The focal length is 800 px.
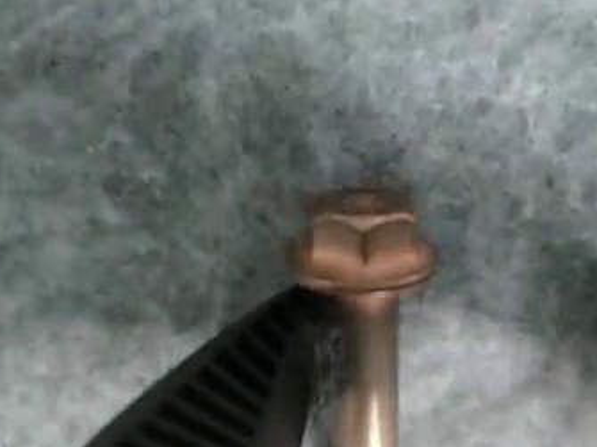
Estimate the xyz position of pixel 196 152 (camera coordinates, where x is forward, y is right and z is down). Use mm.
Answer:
(118, -15, -10)

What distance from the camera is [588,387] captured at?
0.122 m

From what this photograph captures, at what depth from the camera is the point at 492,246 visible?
118 millimetres

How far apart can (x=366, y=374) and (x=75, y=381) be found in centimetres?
4.6

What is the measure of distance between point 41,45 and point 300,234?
45 mm

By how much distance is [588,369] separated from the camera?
0.121 meters

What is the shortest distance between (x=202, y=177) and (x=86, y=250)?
0.81 inches

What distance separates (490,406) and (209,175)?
0.183 feet

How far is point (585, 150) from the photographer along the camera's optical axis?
113 millimetres

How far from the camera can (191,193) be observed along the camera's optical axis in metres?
0.119

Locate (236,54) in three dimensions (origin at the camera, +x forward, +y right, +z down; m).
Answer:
(0.114, -0.009, -0.024)

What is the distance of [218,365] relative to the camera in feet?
0.354

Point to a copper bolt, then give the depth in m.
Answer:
(366, 344), 0.111 m

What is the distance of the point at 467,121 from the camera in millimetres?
113

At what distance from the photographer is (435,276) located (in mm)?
119
